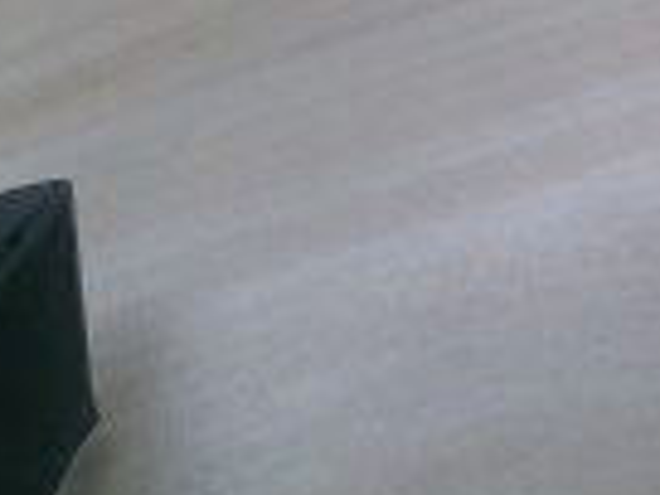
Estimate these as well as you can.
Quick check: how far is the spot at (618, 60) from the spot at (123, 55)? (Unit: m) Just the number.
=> 0.060
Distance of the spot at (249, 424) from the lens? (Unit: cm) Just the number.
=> 11.2
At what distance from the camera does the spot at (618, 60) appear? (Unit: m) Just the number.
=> 0.127
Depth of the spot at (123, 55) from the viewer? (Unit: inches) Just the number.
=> 5.0
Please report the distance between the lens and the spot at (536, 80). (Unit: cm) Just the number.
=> 12.6
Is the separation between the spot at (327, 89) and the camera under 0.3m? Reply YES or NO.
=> YES
